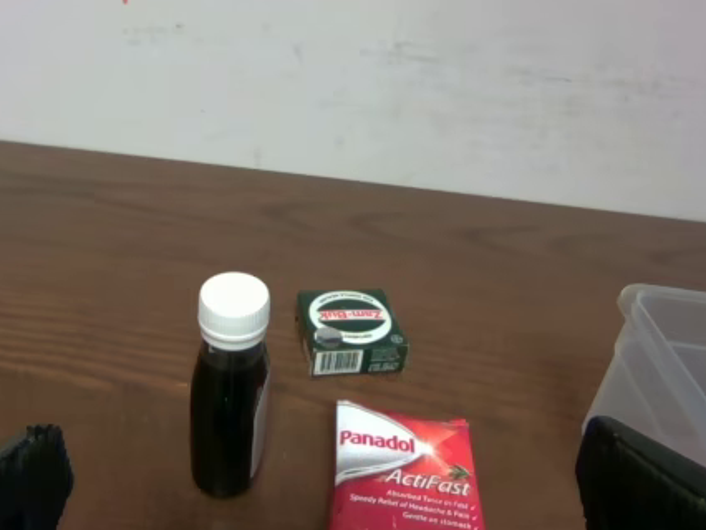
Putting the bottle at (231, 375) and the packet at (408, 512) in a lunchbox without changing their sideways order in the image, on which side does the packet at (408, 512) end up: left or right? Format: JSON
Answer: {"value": "right"}
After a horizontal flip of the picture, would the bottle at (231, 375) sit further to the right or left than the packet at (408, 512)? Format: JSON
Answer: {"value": "right"}
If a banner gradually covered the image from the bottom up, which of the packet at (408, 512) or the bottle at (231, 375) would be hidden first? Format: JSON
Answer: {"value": "the packet"}
